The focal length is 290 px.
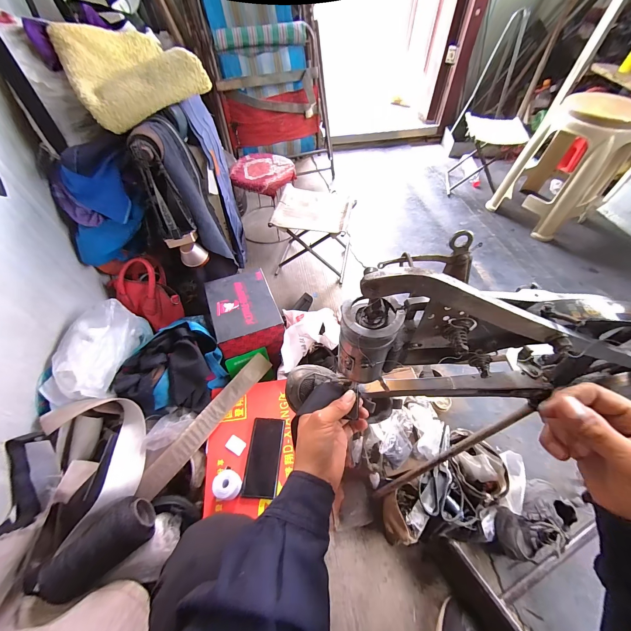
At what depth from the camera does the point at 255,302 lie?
0.760m

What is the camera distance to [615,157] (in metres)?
1.042

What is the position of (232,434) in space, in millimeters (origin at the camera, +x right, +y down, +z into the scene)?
(-188, 269, 654)

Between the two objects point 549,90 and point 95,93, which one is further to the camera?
point 549,90

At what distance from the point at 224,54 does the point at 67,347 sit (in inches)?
44.46

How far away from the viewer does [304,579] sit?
0.869 feet

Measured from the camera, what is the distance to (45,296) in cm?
66.1

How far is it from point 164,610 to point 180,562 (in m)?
0.038

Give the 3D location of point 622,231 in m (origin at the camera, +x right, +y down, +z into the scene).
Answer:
(1.359, -0.370, 1.277)

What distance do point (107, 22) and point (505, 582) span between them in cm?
150.4

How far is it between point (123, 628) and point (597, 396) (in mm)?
653

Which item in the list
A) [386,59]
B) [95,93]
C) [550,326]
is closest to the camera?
[550,326]

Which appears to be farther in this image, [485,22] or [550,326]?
[485,22]

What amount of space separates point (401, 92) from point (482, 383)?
7.517 ft

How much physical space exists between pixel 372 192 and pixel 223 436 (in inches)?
50.48

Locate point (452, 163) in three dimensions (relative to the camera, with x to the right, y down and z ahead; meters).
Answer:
(0.723, -0.804, 1.525)

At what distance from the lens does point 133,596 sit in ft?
1.445

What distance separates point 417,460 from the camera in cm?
66.6

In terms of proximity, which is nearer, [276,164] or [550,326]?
[550,326]

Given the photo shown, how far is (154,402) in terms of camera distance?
0.641 metres

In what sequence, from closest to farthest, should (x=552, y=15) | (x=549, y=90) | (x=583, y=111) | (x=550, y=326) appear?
(x=550, y=326), (x=583, y=111), (x=552, y=15), (x=549, y=90)

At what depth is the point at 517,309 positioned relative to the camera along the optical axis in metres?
0.255

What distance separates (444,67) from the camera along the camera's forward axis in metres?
1.433
